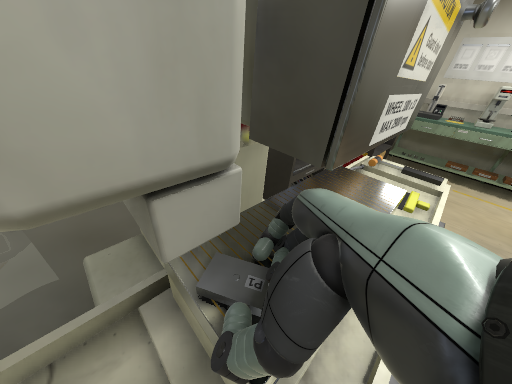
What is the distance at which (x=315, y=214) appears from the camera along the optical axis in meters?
0.11

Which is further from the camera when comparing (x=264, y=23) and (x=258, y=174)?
(x=258, y=174)

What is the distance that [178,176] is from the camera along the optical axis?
0.208ft

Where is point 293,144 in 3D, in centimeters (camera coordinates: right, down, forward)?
(2.8, -3.6, 14.7)

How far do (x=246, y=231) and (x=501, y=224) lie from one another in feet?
11.12

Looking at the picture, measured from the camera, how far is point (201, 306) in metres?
0.17

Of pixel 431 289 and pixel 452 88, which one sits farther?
pixel 452 88

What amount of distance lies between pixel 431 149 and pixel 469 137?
822 mm

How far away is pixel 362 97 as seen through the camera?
0.376 feet

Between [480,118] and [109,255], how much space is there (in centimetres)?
422.3

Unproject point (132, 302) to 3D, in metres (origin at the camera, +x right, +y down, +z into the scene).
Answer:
(-0.159, 0.142, 0.250)

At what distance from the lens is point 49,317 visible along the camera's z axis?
82.8 centimetres

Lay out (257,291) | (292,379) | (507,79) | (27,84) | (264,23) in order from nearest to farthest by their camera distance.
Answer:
(27,84), (264,23), (257,291), (292,379), (507,79)

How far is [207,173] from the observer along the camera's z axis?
0.238ft

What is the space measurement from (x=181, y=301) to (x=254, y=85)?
232 millimetres

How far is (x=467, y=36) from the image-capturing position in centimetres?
277.9

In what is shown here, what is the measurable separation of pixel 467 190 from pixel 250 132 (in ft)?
13.42

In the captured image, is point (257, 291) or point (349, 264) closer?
point (349, 264)

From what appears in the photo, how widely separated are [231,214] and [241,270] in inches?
4.32

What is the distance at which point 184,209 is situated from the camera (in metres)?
0.07

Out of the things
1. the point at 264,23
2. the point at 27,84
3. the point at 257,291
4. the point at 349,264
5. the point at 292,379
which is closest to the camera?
the point at 27,84

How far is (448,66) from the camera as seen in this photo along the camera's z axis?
2995 mm

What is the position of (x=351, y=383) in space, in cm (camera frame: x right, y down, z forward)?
(10.5, 21.1, 21.4)
